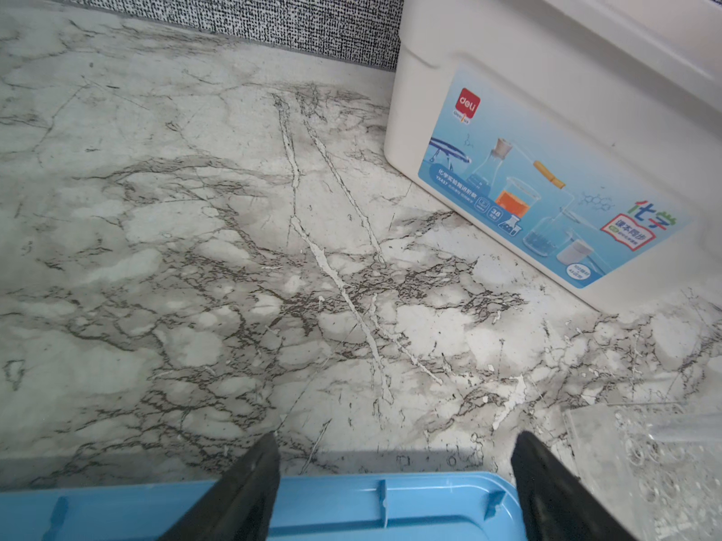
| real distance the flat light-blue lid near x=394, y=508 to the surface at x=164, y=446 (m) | 0.13 |
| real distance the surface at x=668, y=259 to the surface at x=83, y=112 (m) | 0.46 |
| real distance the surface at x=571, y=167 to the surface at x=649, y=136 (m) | 0.04 |
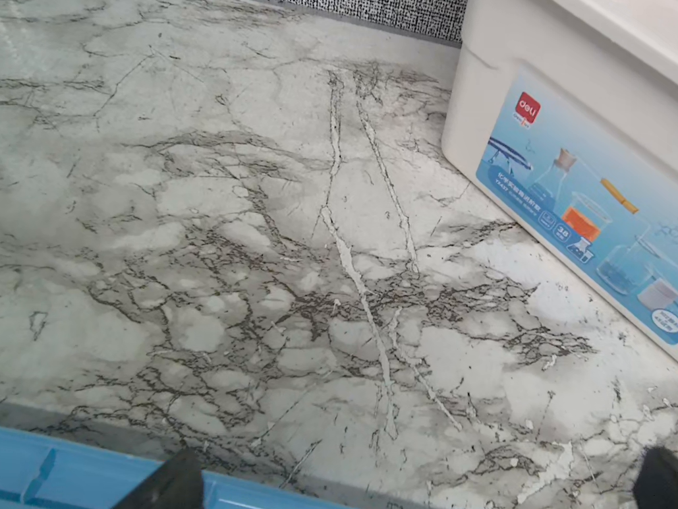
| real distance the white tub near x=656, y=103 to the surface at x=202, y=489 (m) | 0.24 |
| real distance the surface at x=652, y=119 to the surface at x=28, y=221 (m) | 0.37 |
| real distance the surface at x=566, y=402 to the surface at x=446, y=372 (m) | 0.08 |
